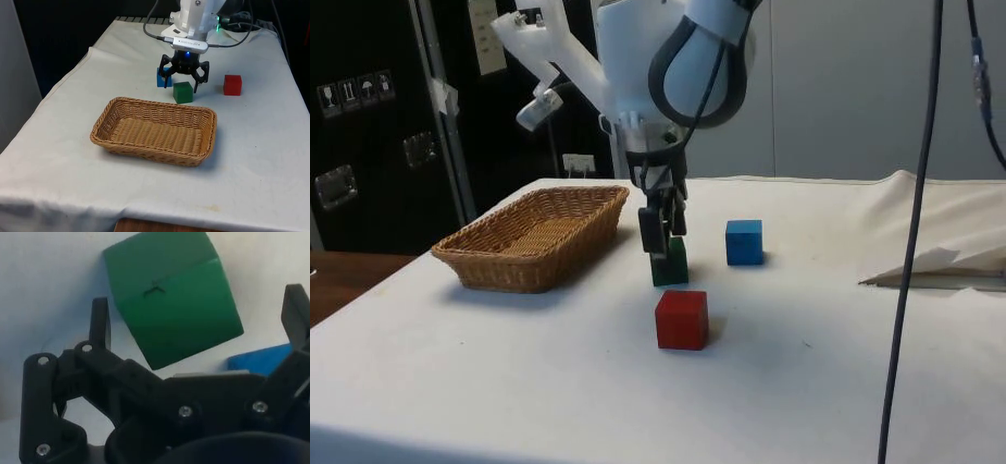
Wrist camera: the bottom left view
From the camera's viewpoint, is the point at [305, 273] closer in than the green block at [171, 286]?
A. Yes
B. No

B. No

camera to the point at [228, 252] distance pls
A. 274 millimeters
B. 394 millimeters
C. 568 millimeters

A. 274 millimeters

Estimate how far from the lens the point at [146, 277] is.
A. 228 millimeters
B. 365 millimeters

A. 228 millimeters

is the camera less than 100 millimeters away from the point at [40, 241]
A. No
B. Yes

A. No

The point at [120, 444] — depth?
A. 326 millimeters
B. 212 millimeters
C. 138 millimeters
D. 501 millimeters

C. 138 millimeters

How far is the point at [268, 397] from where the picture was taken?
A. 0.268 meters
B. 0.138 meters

B. 0.138 meters

